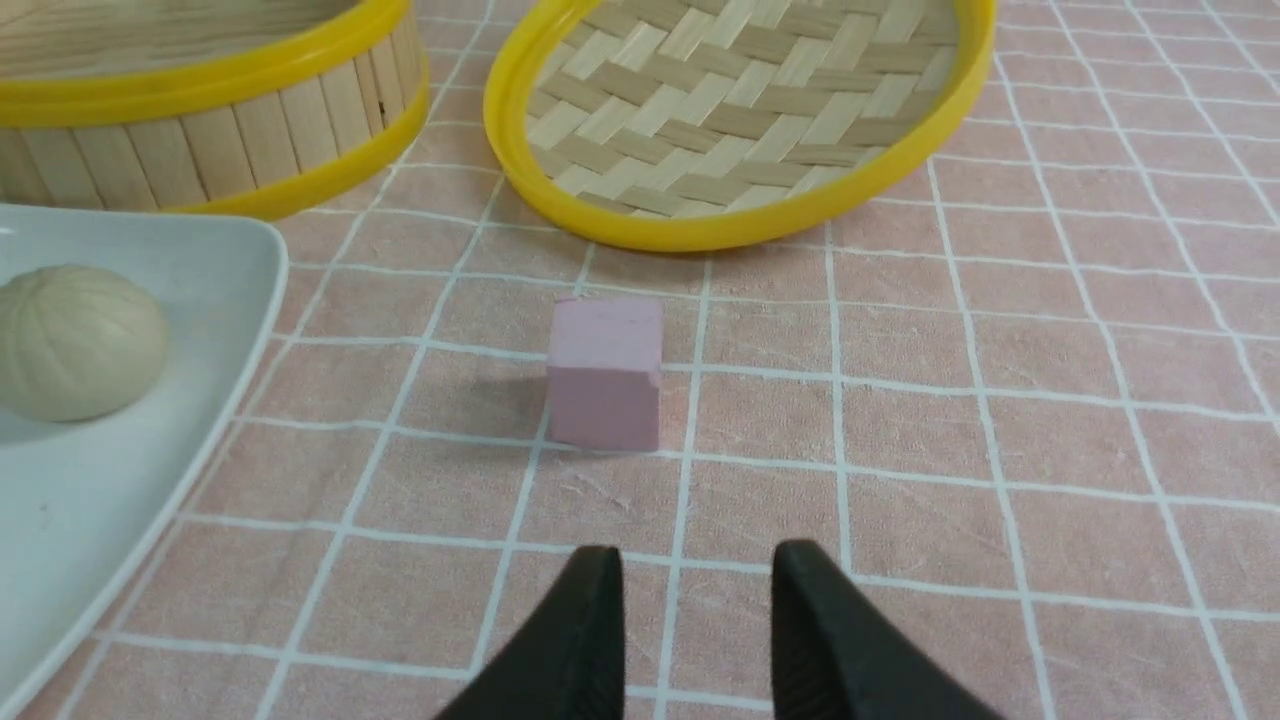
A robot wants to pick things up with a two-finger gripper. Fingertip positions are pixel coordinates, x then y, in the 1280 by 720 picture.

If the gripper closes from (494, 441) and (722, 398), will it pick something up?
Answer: Yes

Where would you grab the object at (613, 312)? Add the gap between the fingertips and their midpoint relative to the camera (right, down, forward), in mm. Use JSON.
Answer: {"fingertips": [[522, 392], [692, 395]], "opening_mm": 55, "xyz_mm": [-17, 6, 295]}

